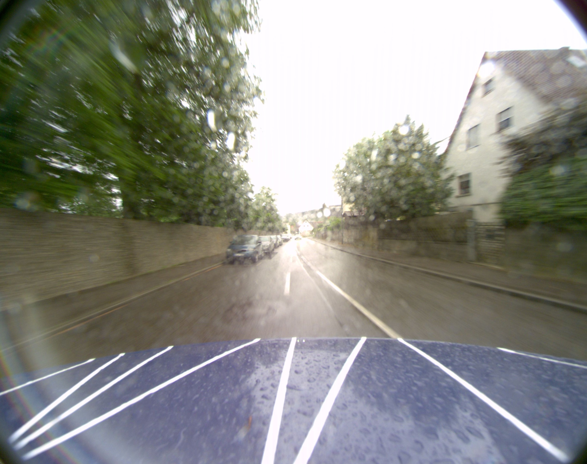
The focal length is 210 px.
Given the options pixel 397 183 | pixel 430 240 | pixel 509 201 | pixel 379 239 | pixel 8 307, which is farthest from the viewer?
pixel 379 239

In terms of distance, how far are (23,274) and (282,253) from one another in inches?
536

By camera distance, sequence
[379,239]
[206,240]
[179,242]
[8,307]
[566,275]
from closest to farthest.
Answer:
[8,307] < [566,275] < [179,242] < [206,240] < [379,239]

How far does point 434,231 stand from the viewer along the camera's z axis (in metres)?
9.88

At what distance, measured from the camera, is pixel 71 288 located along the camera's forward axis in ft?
18.5

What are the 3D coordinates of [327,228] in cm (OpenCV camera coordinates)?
(658, -105, 4121)

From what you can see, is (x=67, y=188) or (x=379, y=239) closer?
(x=67, y=188)

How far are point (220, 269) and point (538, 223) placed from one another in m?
11.4

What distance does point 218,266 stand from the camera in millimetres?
10552

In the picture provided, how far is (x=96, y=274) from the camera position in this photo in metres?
6.38

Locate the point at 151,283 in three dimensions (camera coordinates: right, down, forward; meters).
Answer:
(-4.93, 1.71, 7.10)

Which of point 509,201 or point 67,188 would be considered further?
point 509,201

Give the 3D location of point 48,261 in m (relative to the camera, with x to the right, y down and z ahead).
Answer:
(-6.20, 0.68, 5.19)

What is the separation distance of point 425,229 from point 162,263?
12947mm

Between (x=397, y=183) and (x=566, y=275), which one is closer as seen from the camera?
(x=566, y=275)

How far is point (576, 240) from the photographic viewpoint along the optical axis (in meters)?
5.13

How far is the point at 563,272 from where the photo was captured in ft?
17.6

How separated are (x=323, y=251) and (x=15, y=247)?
17213mm

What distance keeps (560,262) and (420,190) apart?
20.0 feet

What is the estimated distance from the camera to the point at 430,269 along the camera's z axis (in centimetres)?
827

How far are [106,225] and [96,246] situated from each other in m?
0.81

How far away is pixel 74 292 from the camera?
571cm

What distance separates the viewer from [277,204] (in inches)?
1735
